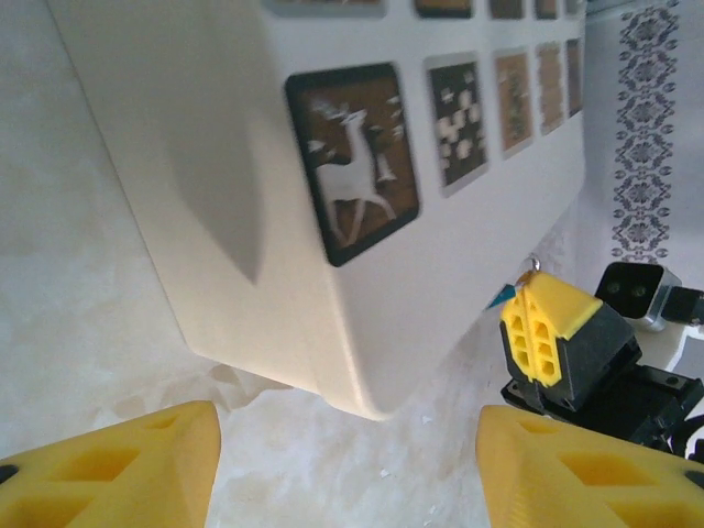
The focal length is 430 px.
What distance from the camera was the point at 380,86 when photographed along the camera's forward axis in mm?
101

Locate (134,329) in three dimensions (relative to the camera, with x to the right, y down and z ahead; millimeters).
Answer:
(-70, 21, 144)

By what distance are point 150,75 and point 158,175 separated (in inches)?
1.05

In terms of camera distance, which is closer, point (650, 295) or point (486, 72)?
point (486, 72)

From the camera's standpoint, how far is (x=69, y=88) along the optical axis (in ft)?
0.414

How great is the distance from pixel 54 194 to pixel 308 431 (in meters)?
0.148

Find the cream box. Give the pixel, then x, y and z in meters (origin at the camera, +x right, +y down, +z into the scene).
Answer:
(220,165), at (-0.028, -0.023, 0.098)

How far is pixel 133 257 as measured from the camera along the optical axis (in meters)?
0.142

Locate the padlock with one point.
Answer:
(505, 297)

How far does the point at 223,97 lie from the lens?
3.43 inches

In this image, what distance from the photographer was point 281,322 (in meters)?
0.110

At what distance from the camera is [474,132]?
14.1 centimetres

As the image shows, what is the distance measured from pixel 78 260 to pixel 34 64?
5.6 centimetres

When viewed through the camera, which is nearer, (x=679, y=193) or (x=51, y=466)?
(x=51, y=466)

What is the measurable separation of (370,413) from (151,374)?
0.275 ft

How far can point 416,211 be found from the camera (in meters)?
0.116

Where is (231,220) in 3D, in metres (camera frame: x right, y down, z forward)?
(-0.027, -0.011, 0.104)

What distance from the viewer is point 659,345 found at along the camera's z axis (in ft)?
0.904

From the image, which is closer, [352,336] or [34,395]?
[352,336]
